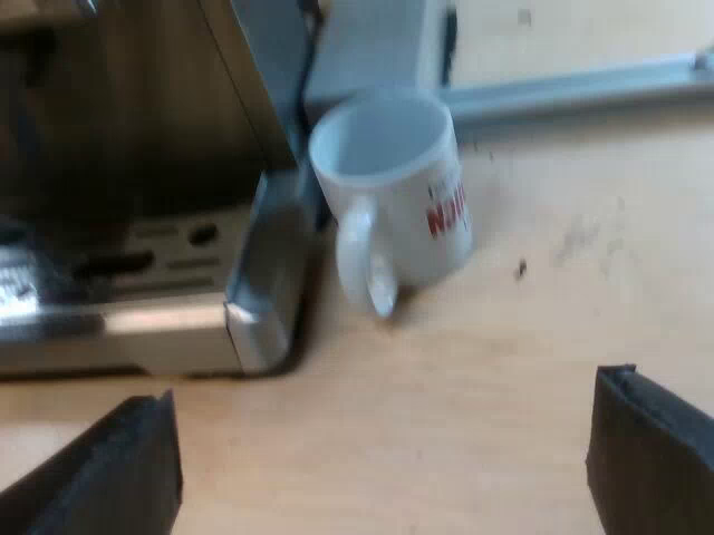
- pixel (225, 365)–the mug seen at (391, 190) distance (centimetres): 13.8
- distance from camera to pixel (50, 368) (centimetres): 42.1
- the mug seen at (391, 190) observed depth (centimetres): 34.2
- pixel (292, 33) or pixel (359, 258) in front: pixel (359, 258)
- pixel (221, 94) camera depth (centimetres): 40.1
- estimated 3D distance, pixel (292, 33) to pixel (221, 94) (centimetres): 7.9
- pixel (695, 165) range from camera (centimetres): 42.1
